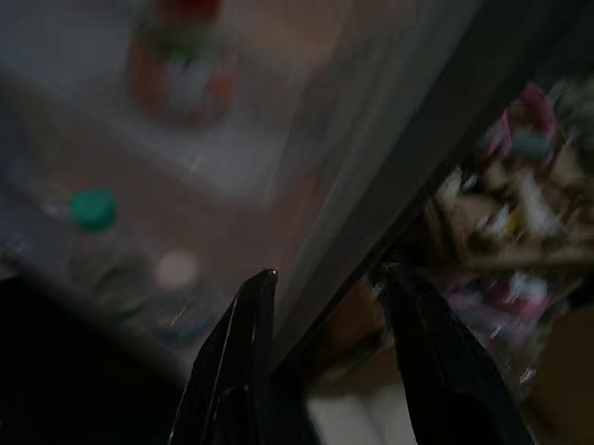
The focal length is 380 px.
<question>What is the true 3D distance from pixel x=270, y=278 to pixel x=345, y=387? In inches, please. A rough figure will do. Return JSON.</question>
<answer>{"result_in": 33}</answer>
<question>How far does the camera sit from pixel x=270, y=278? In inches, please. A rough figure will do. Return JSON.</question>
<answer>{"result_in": 4}</answer>
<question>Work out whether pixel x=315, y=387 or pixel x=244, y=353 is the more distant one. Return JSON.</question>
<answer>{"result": "pixel x=315, y=387"}</answer>
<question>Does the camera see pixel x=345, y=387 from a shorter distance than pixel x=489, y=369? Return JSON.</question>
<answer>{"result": false}</answer>
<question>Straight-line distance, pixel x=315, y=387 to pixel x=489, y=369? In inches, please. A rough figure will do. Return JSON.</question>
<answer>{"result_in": 34}</answer>
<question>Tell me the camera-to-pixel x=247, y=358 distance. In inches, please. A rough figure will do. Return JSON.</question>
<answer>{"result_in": 3}</answer>
